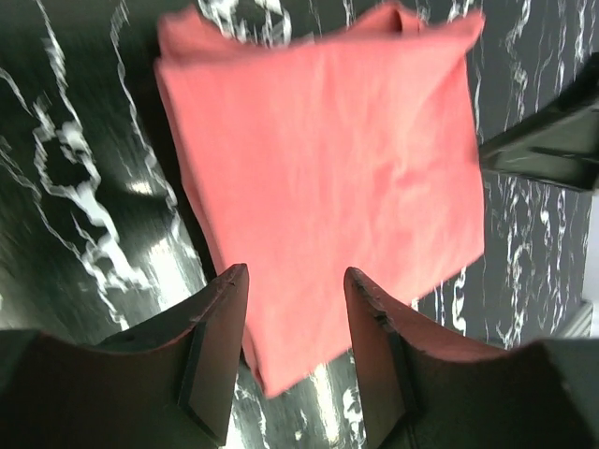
(1) Camera-to-surface at x=406, y=353 range (metres)?
Solution: Roughly 0.069 m from the viewpoint.
(2) Give the depth of the surface at x=471, y=303 relative to the camera. (in metres)
Solution: Its depth is about 0.432 m.
(3) depth of the surface at x=444, y=101
(in metres)
Solution: Approximately 0.282 m.
(4) How much distance separates the camera from the surface at x=108, y=270 (metres)?
Solution: Approximately 0.193 m.
(5) From this vantage point, how far off is the surface at x=547, y=410 (metres)?
Solution: 0.034 m.
(6) Looking at this photo, what's the depth of the surface at x=124, y=176 (metres)?
Solution: Somewhere near 0.189 m.
(7) For this image, determine the depth of the surface at x=274, y=170. (in metres)
Solution: About 0.205 m from the camera.
